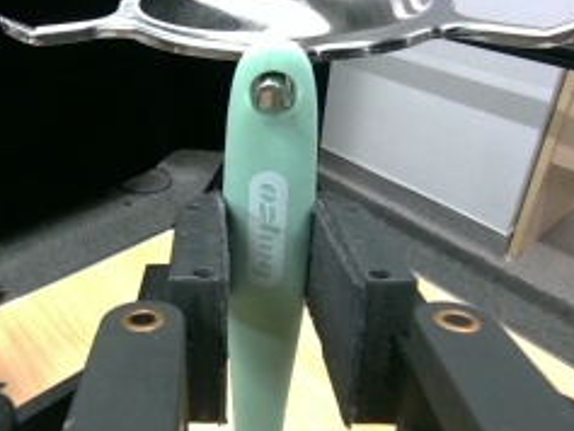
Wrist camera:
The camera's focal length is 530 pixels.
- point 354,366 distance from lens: 3.2 inches.
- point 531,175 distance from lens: 59.5 inches.
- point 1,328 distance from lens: 21.2 inches.
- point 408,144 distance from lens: 67.8 inches.
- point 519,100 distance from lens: 56.2 inches.
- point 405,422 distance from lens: 3.1 inches.
